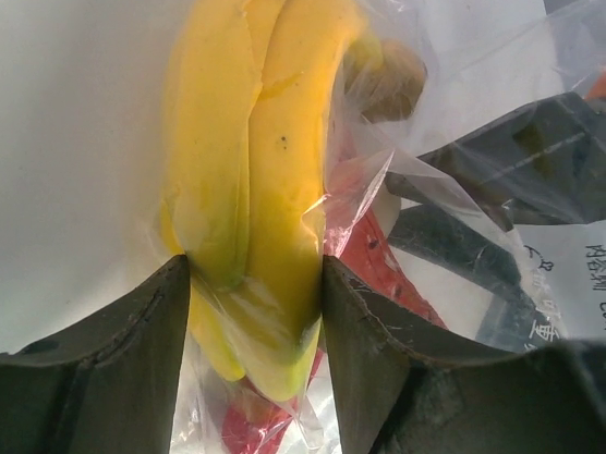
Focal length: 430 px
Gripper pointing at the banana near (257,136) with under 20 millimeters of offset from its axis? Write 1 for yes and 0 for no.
0
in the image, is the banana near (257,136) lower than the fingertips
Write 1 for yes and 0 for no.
0.
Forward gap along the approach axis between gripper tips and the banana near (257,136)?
8 millimeters from the fingertips.
